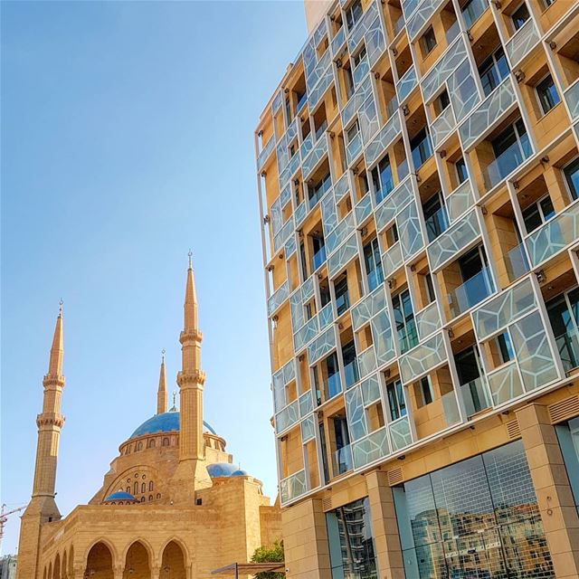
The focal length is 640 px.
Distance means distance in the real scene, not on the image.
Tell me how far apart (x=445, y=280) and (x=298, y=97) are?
38.6 ft

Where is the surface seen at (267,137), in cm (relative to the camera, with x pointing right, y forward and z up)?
(-87, 2520, 596)

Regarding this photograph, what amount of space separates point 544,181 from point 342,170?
7658 millimetres

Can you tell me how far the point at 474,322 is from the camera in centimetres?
1273

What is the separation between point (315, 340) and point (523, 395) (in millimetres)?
8075

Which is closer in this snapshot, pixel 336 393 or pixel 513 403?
pixel 513 403

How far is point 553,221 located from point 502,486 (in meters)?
4.98

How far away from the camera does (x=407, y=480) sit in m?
14.5

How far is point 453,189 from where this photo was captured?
14.2 meters

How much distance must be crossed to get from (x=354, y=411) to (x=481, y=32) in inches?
368

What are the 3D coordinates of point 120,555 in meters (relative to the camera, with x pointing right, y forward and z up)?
(-9.39, 35.66, -14.78)

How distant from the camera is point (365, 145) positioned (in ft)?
57.6

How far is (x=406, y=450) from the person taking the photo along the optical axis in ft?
46.0

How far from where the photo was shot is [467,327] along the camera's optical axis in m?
13.2

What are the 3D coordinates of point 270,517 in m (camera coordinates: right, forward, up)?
(-1.25, 41.22, -14.64)

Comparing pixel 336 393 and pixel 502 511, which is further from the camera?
pixel 336 393

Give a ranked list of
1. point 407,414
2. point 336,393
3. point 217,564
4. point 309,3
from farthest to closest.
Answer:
point 217,564 → point 309,3 → point 336,393 → point 407,414

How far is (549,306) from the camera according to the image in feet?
39.5

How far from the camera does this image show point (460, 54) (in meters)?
14.3

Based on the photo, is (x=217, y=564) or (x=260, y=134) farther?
(x=217, y=564)

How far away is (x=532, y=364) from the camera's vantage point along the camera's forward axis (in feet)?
37.0

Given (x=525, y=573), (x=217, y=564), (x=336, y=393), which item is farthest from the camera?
(x=217, y=564)

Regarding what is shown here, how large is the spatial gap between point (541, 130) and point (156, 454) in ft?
147
